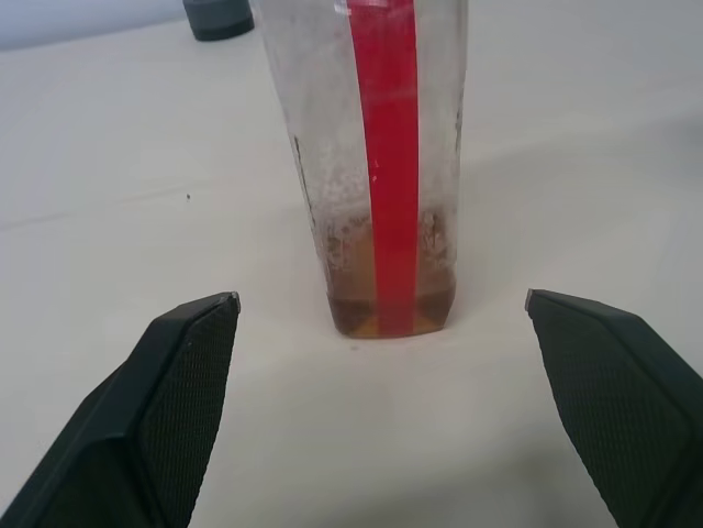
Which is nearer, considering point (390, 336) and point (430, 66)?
point (430, 66)

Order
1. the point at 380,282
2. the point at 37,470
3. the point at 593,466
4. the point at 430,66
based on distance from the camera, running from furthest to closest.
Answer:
the point at 380,282
the point at 430,66
the point at 593,466
the point at 37,470

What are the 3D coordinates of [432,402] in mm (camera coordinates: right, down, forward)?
(25, 45, 143)

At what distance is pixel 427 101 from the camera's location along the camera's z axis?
0.372 ft

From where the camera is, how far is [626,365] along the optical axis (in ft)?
0.223

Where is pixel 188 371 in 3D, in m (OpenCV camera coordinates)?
(-0.028, 0.017, 0.072)

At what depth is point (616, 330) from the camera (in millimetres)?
73

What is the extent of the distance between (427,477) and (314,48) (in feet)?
0.387

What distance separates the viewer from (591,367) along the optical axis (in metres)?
0.077

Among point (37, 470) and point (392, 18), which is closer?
point (37, 470)

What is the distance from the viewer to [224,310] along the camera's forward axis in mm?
94

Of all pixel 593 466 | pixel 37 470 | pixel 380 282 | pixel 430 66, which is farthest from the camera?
pixel 380 282

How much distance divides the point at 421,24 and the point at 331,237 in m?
0.066

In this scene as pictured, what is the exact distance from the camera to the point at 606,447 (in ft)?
0.238

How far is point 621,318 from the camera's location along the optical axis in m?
0.075

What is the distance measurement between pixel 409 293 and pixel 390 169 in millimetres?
47

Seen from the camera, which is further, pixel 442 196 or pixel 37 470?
pixel 442 196

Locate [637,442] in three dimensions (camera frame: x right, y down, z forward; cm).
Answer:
(4.3, 2.7, 6.6)

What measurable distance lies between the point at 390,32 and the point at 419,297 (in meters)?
0.085

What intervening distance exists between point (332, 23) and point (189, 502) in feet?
0.334

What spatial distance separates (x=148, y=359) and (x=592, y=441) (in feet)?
0.252

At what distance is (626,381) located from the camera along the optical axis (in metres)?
0.068

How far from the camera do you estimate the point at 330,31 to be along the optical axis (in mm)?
101
